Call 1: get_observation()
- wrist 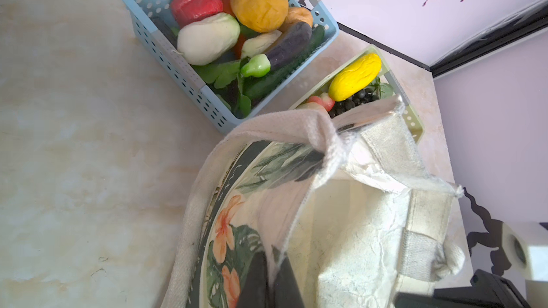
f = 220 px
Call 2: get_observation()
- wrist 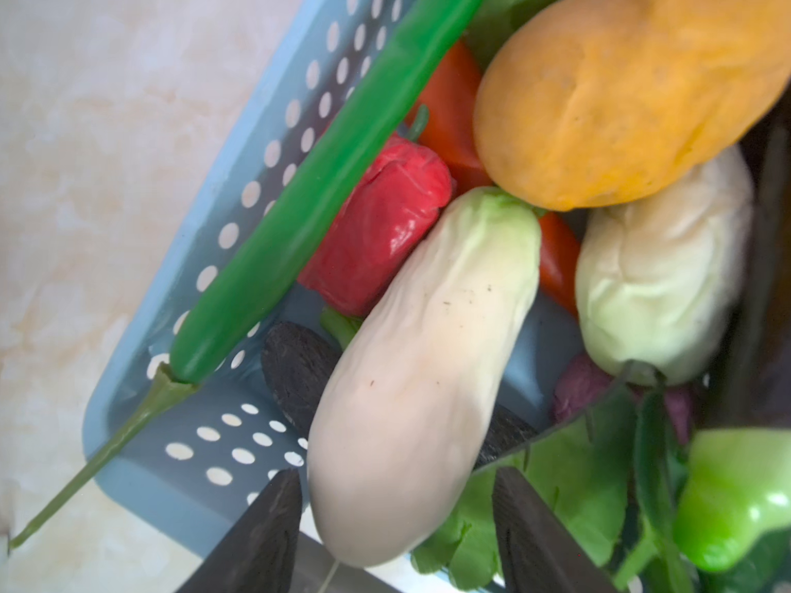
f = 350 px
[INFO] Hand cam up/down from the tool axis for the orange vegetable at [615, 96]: up
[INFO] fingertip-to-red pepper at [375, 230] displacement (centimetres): 0 left; 5 up; 5 forward
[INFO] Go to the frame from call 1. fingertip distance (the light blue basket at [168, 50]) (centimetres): 24
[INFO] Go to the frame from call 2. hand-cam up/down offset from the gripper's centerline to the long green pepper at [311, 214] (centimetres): 6 up
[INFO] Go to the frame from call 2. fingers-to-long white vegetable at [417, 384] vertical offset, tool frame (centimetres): 2 up
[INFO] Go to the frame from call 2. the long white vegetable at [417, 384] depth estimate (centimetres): 10
